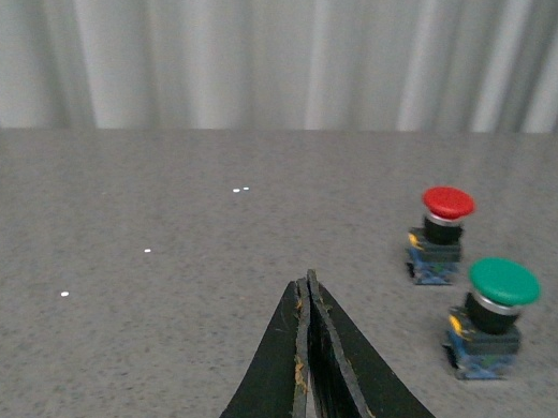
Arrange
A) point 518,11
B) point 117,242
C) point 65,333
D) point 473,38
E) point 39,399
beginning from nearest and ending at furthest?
point 39,399 → point 65,333 → point 117,242 → point 518,11 → point 473,38

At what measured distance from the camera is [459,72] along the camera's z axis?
24.95 inches

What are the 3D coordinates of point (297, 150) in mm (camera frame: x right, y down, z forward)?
(25, -81, 594)

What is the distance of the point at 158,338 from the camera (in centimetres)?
30.2

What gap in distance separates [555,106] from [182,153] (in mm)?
553

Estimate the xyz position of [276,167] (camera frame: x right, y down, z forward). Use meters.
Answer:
(-0.004, -0.053, 0.544)

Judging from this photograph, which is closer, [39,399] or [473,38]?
[39,399]

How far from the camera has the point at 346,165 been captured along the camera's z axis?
0.554m

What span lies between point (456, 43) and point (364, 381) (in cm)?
64.6

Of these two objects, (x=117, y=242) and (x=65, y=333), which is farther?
(x=117, y=242)

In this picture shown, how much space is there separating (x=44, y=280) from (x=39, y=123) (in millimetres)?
391

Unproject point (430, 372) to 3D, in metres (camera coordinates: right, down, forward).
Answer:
(0.099, 0.107, 0.286)

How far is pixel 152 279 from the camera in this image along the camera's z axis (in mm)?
356

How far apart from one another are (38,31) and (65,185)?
26.1 centimetres

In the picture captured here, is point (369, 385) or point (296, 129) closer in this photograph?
point (369, 385)

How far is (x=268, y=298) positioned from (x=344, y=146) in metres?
0.328

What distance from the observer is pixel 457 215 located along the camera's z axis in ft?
1.054

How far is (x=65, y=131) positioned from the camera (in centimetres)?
64.1

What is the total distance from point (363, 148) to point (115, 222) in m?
0.349

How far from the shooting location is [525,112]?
0.665 m

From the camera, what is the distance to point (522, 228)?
1.432 feet

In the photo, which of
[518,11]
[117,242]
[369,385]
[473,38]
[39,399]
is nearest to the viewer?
[369,385]

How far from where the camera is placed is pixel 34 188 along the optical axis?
19.12 inches
